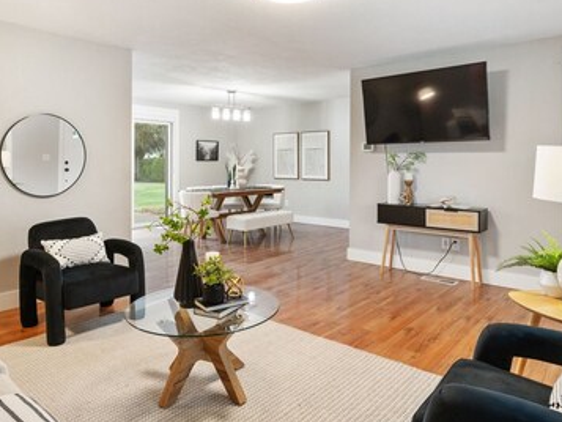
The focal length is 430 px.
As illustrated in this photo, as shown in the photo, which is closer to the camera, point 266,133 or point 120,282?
point 120,282

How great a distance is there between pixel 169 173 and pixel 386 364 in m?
6.46

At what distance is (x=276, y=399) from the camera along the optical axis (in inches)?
93.3

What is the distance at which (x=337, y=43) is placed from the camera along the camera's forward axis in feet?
13.5

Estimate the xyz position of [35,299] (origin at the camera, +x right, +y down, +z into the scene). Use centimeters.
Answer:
(-183, 65, 319)

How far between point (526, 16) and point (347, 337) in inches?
113

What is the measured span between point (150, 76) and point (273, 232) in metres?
3.37

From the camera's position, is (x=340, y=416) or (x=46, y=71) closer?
(x=340, y=416)

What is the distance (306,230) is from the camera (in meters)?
7.80

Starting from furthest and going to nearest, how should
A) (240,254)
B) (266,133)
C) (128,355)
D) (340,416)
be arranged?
(266,133) > (240,254) > (128,355) > (340,416)

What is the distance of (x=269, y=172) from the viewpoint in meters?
9.05

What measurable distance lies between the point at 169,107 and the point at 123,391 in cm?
667

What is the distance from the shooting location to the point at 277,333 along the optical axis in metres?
3.21

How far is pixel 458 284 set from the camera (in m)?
4.61

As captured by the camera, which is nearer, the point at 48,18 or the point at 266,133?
the point at 48,18

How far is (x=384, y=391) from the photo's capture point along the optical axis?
2489 millimetres

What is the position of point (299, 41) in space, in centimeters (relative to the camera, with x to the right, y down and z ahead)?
(18, -164, 405)

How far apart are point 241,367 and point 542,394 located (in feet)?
5.08

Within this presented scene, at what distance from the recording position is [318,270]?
16.8 ft

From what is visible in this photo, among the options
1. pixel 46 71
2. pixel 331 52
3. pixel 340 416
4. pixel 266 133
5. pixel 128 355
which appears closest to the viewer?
pixel 340 416

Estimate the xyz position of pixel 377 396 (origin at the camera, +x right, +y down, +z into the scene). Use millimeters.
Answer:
(490, 950, 2438)

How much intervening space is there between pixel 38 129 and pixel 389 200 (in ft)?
12.1

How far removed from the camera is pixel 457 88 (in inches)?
170
